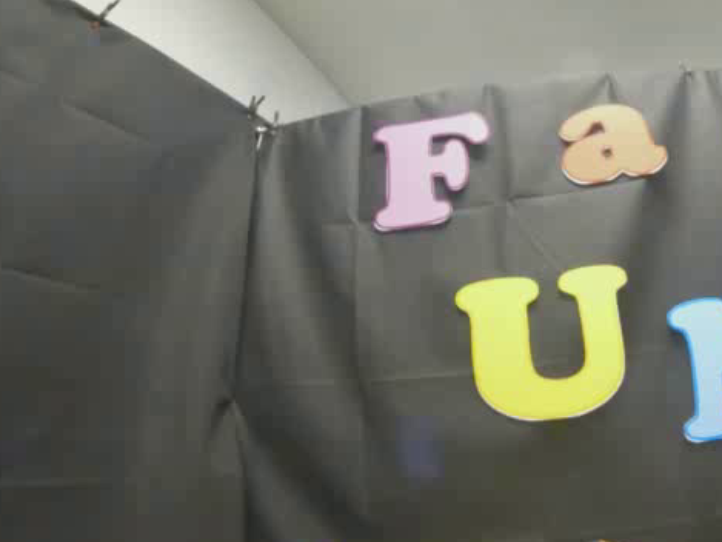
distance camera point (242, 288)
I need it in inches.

49.0

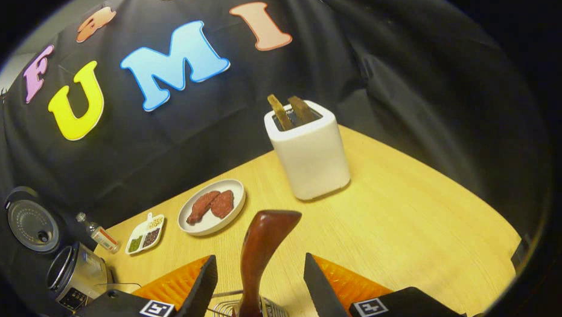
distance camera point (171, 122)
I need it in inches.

24.5

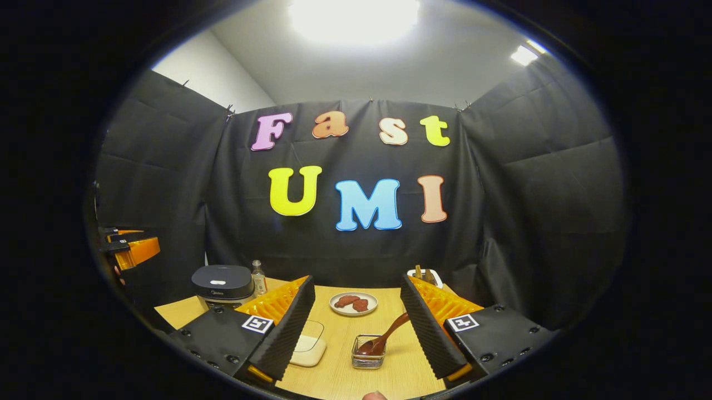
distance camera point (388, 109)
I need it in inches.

44.4

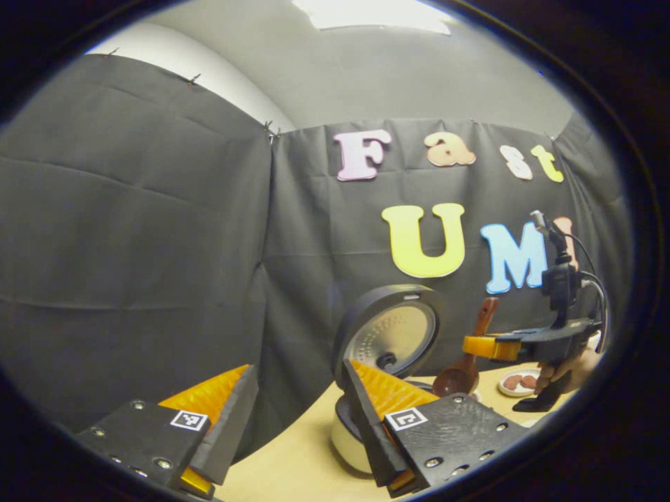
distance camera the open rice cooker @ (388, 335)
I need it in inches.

15.5

